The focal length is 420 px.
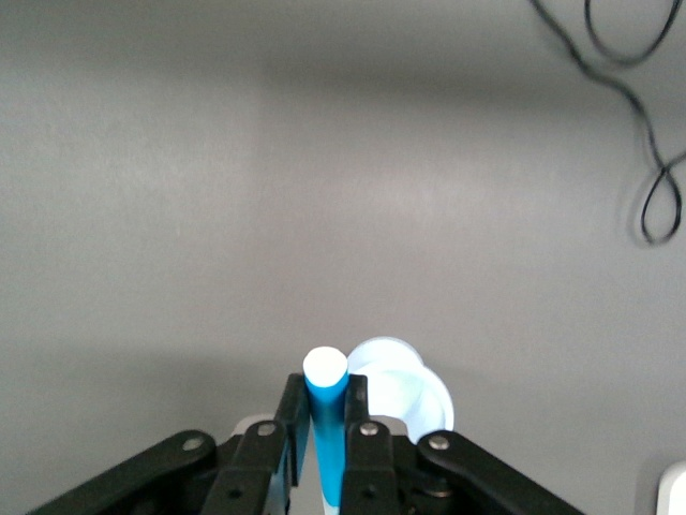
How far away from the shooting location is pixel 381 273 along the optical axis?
0.401m

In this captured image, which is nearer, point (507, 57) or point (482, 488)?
point (482, 488)

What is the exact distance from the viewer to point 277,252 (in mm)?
398

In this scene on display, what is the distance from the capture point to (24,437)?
0.393 meters

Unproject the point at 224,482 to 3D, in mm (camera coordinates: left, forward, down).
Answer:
(26, 89, 48)

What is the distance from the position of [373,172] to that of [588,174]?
0.700ft

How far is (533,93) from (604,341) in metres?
0.254

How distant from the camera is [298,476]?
13.2 cm

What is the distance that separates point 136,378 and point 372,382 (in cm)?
22.6

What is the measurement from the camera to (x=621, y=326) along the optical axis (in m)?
0.407

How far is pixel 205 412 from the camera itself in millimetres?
397

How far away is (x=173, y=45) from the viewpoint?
39.6 cm

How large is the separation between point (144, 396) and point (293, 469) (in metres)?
0.329

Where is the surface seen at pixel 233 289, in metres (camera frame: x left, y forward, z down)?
(0.108, 0.398, 0.029)

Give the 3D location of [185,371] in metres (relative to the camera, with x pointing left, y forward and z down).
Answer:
(0.154, 0.397, 0.108)

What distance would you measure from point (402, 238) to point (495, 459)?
1.006 feet

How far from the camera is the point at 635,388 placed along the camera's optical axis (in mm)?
408

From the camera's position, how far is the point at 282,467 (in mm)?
107

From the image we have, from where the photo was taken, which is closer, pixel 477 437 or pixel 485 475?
pixel 485 475

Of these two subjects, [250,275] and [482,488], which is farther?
[250,275]

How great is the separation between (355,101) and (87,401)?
15.26 inches
